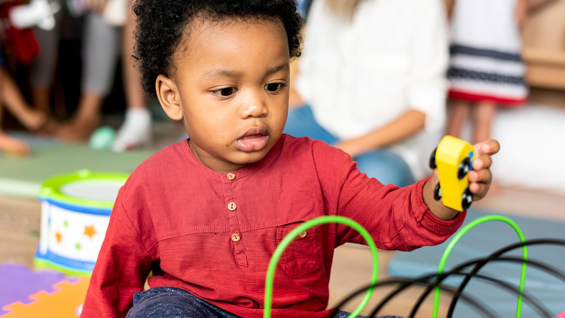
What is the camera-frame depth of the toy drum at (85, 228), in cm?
112.4
